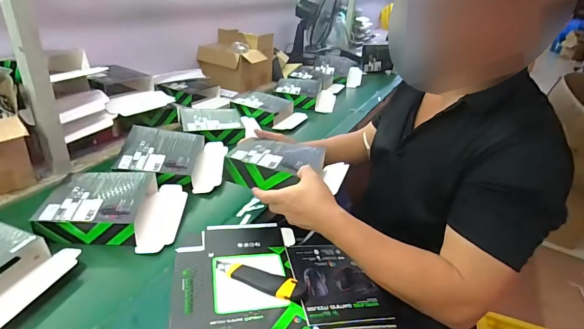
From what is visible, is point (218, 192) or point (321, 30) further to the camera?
point (321, 30)

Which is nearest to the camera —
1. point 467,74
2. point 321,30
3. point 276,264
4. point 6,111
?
point 467,74

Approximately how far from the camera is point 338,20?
250.3 centimetres

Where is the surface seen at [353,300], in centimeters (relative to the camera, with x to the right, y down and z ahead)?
(11.0, 24.3, 63.8)

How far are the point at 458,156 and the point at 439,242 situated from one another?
0.481 ft

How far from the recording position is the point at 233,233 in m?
0.729

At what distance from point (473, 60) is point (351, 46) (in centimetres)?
212.2

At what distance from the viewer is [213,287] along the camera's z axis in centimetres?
60.9

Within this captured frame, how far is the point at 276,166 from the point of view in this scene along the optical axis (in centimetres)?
71.9

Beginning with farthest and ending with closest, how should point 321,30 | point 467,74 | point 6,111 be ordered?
point 321,30, point 6,111, point 467,74

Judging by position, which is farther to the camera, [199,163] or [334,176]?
[199,163]

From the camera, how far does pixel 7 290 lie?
58.1cm

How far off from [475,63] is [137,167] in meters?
0.741

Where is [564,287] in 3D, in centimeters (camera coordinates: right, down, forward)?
(146.3, 65.8, 190.6)

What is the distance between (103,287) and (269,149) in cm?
40.0

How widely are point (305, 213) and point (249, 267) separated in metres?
0.148

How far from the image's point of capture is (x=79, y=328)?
536 mm

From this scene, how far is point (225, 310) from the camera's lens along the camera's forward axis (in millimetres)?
572

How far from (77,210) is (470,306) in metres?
0.712

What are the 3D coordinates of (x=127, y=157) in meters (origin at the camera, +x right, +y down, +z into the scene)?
(-0.399, -0.016, 0.868)

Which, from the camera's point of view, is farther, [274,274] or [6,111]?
[6,111]

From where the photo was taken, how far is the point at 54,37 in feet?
5.779

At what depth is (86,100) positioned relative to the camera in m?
0.952
